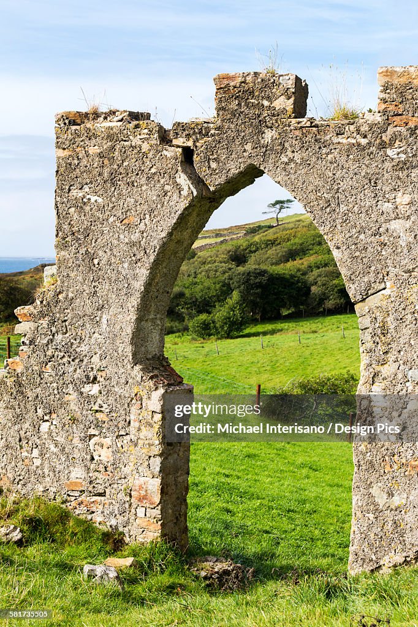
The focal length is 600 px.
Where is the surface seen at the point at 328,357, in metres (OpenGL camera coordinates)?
(4.56, -1.69, -22.97)

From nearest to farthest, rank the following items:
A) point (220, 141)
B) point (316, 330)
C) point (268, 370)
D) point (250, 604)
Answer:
point (250, 604) < point (220, 141) < point (268, 370) < point (316, 330)

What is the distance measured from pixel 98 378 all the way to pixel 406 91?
359 centimetres

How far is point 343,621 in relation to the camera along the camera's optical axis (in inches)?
147

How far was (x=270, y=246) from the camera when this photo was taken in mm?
41938

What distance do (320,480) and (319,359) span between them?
38.7 ft

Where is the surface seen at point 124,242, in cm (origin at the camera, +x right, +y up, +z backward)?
(-78, 65, -552)

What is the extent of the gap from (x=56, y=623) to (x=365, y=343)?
3.02 metres

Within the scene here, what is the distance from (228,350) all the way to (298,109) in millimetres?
20846

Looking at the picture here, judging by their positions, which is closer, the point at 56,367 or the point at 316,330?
the point at 56,367

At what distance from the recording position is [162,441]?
5293mm

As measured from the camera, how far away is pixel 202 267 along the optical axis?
1446 inches

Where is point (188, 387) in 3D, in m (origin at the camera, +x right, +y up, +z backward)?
(-0.19, -0.68, -5.59)

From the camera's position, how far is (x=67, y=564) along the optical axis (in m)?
5.05

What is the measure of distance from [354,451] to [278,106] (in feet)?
9.49

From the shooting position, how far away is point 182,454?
5578 millimetres

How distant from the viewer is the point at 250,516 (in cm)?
833

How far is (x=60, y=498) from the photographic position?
18.8 feet

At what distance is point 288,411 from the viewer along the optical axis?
641 inches

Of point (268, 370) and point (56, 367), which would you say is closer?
point (56, 367)

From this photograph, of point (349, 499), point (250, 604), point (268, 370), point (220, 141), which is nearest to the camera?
point (250, 604)

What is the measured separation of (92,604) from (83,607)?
0.25ft

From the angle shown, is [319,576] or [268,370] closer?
[319,576]
